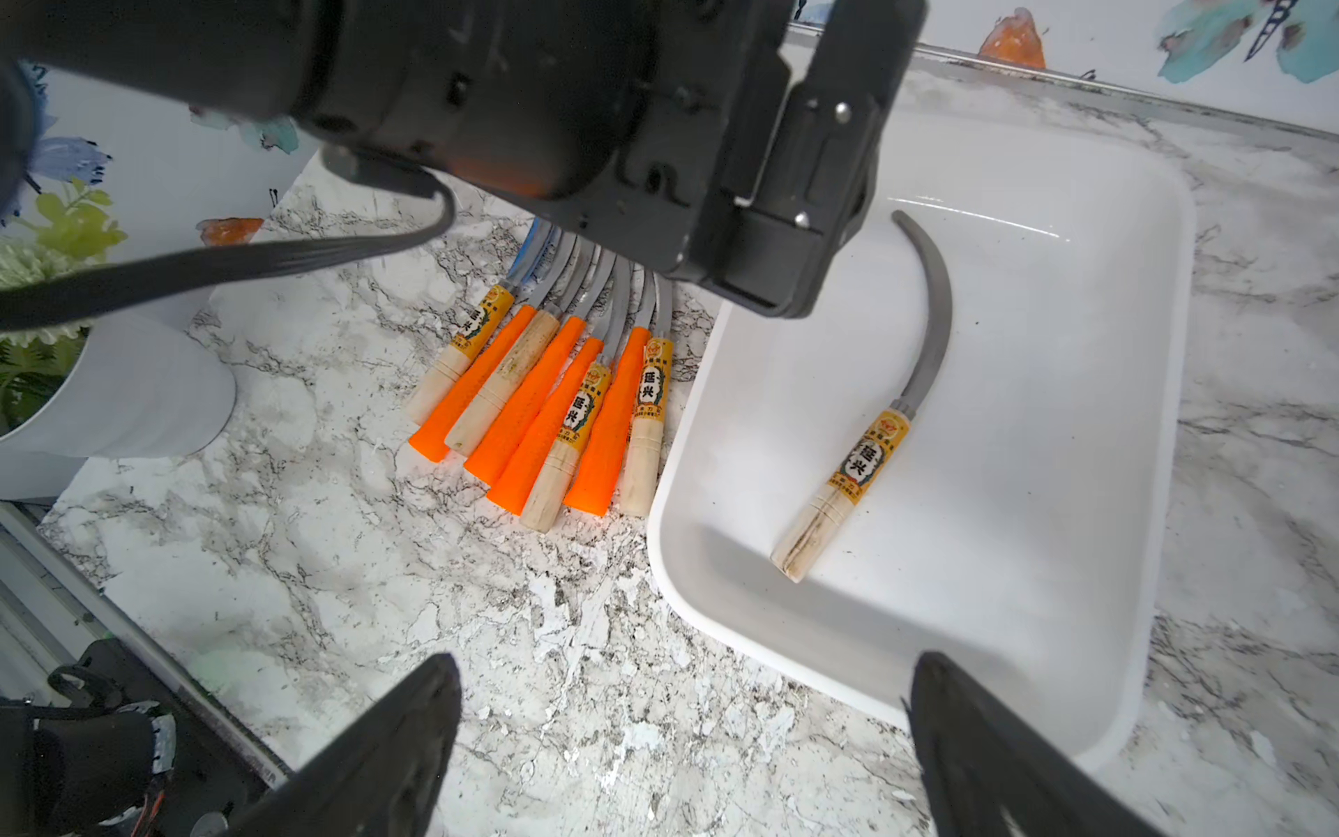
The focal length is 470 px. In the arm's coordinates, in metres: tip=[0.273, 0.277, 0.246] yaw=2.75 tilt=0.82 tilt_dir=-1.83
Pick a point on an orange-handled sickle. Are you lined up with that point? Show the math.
Orange-handled sickle: pixel (602, 463)
Going straight down, the gripper lands at: (717, 631)
Offset right in the picture ≈ -0.086 m
Offset up in the picture ≈ 0.103 m
Picture right, in the arm's axes = (cos(yaw), sin(yaw)) = (cos(2.75), sin(2.75)) = (-0.924, 0.382)
Picture up, in the arm's axes = (-sin(yaw), cos(yaw)) = (-0.382, -0.924)
Move = offset right × picture right + offset up × picture up = -0.086 × (-0.924, 0.382) + 0.103 × (-0.382, -0.924) = (0.040, -0.128) m
Target = tip + move = (0.273, 0.277) + (0.040, -0.128) = (0.313, 0.149) m
Distance to move = √(0.040² + (-0.128)²) = 0.134 m
Lined up (within 0.02 m)? 0.134 ≥ 0.02, so no
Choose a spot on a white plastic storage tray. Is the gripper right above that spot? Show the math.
White plastic storage tray: pixel (992, 556)
Going straight down, the gripper lands at: (717, 631)
Offset right in the picture ≈ 0.174 m
Offset up in the picture ≈ 0.040 m
Picture right, in the arm's axes = (cos(yaw), sin(yaw)) = (cos(2.75), sin(2.75)) = (-0.924, 0.382)
Picture up, in the arm's axes = (-sin(yaw), cos(yaw)) = (-0.382, -0.924)
Move = offset right × picture right + offset up × picture up = 0.174 × (-0.924, 0.382) + 0.040 × (-0.382, -0.924) = (-0.176, 0.030) m
Target = tip + move = (0.273, 0.277) + (-0.176, 0.030) = (0.097, 0.307) m
Distance to move = √((-0.176)² + 0.030²) = 0.179 m
Lined up (within 0.02 m)? 0.179 ≥ 0.02, so no
